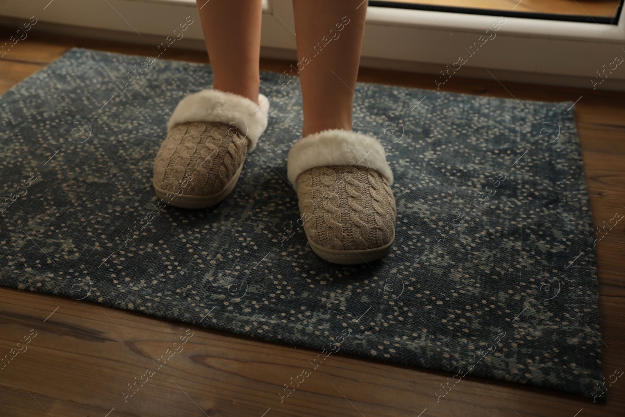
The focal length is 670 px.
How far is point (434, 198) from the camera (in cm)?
77.6
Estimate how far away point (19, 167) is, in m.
0.813
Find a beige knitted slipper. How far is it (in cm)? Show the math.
Position in the image: (343, 195)
Endpoints: (325, 131), (364, 262)
Apparent span = √((364 − 325)² + (262 − 131)²) = 137 px
Real span ≈ 14.5 cm
Distance from the camera = focal length × real span / apparent span = 670 × 14.5 / 137 = 70.9 cm
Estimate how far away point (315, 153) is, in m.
0.730
